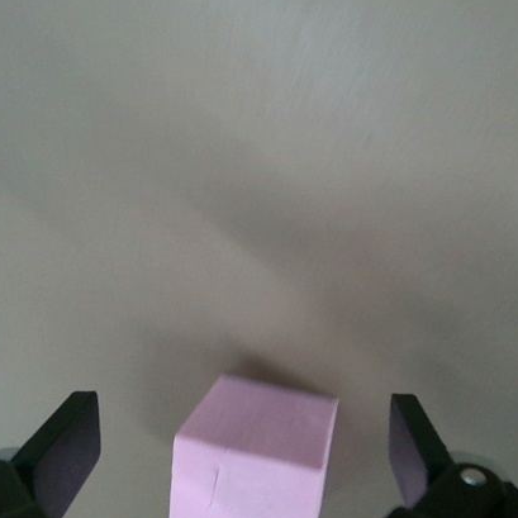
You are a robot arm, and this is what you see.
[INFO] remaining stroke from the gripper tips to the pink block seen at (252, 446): 4.2 centimetres
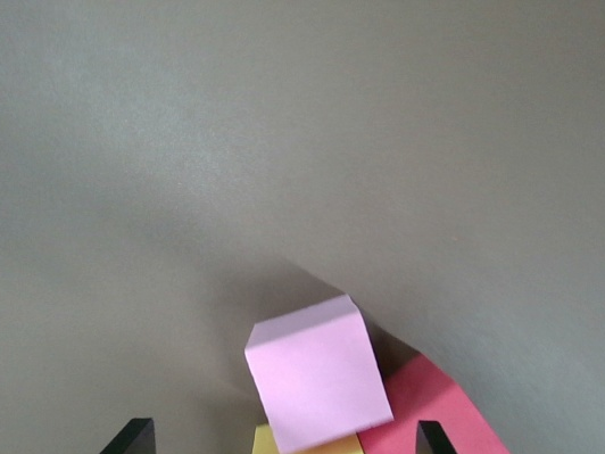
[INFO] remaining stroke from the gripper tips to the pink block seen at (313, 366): 6.1 centimetres
